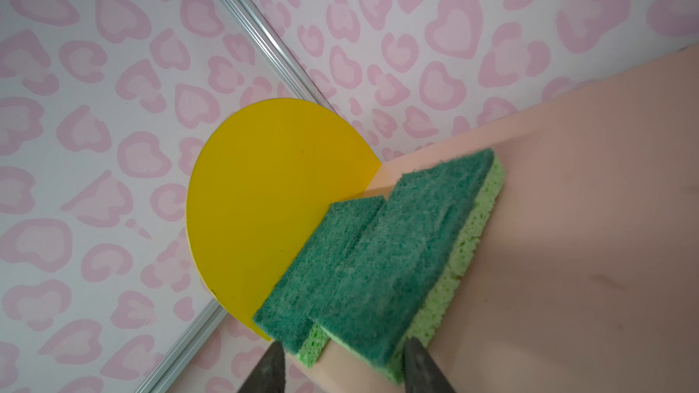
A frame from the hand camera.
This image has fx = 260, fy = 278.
Report the depth value at the green sponge at (365, 307). (in meters)
Answer:
approximately 0.124 m
The green sponge at (365, 307) sideways from the fingers: how far? (in meters)
Answer:
right 0.011 m
